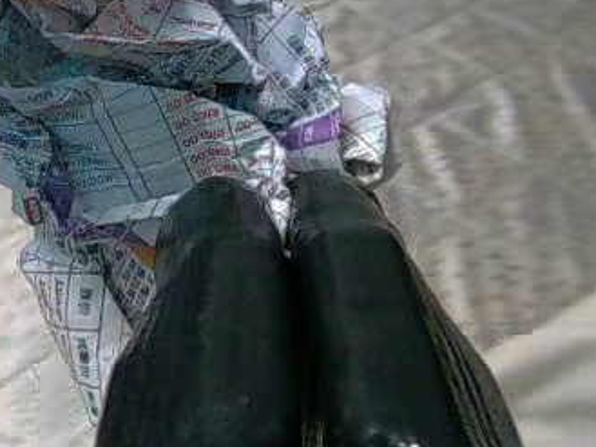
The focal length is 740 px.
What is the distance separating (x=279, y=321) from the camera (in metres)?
0.067

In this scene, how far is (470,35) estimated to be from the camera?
77.1 centimetres

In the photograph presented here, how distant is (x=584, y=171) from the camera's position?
0.639 metres

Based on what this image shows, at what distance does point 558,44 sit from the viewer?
2.522 ft

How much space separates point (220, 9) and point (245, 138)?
2.4 centimetres

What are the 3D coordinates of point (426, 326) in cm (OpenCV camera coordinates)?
(1.1, 0.9, 6.8)

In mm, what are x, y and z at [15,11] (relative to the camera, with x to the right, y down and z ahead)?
(-42, -32, 104)

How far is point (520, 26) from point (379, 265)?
0.780 m

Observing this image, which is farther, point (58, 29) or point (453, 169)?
point (453, 169)

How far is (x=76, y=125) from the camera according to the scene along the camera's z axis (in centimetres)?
11.4

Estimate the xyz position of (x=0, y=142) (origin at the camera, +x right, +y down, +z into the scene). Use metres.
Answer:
(-0.048, -0.013, 0.114)

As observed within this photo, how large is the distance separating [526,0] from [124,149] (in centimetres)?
79.7

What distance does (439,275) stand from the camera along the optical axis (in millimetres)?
546

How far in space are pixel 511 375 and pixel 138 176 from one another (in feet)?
1.149

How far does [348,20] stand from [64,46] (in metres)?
0.698

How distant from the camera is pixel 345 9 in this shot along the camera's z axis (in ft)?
2.583

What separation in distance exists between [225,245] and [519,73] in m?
0.706

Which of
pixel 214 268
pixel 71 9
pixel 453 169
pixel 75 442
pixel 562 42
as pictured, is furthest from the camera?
pixel 562 42

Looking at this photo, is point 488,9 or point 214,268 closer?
point 214,268

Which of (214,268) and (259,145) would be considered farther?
(259,145)

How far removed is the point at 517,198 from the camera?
610 millimetres

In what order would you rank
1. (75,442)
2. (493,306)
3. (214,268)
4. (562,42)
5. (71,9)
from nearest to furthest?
1. (214,268)
2. (71,9)
3. (75,442)
4. (493,306)
5. (562,42)

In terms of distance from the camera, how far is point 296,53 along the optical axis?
12.7cm
